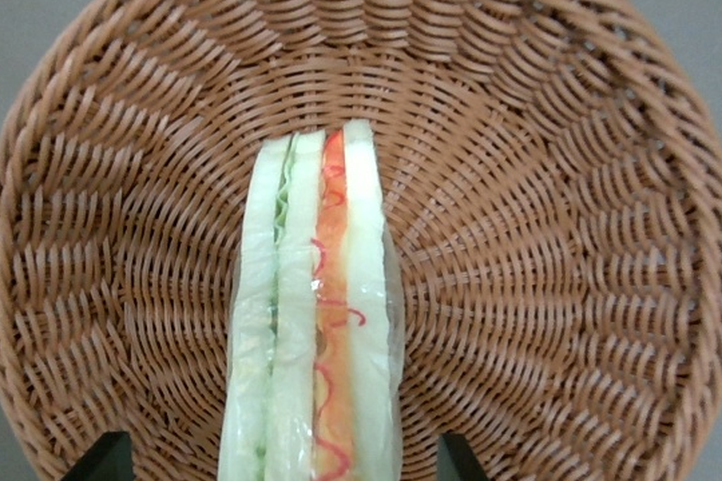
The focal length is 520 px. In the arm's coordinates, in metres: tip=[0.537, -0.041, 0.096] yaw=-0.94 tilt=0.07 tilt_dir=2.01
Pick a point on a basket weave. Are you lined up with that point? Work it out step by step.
Basket weave: at (538, 215)
Spot straight below the gripper: (288, 441)
Offset right in the image ≈ 0.100 m
Offset up in the image ≈ 0.067 m
Image right, in the arm's axes = (cos(yaw), sin(yaw)) = (cos(-0.94), sin(-0.94)) = (0.590, -0.808)
Image up, in the arm's axes = (-sin(yaw), cos(yaw)) = (0.808, 0.590)
Move = offset right × image right + offset up × image up = 0.100 × (0.590, -0.808) + 0.067 × (0.808, 0.590) = (0.113, -0.041) m
Target = tip + move = (0.537, -0.041) + (0.113, -0.041) = (0.650, -0.082) m
Distance to move = √(0.113² + (-0.041)²) = 0.120 m
Lined up (within 0.02 m)? 0.120 ≥ 0.02, so no
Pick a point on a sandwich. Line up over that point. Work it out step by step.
Sandwich: at (312, 337)
Spot straight below the gripper: (288, 441)
Offset right in the image ≈ 0.009 m
Offset up in the image ≈ 0.036 m
Image right, in the arm's axes = (cos(yaw), sin(yaw)) = (cos(-0.94), sin(-0.94)) = (0.590, -0.808)
Image up, in the arm's axes = (-sin(yaw), cos(yaw)) = (0.808, 0.590)
Move = offset right × image right + offset up × image up = 0.009 × (0.590, -0.808) + 0.036 × (0.808, 0.590) = (0.034, 0.014) m
Target = tip + move = (0.537, -0.041) + (0.034, 0.014) = (0.571, -0.027) m
Distance to move = √(0.034² + 0.014²) = 0.037 m
Lined up to begin with (within 0.02 m)? 0.037 ≥ 0.02, so no
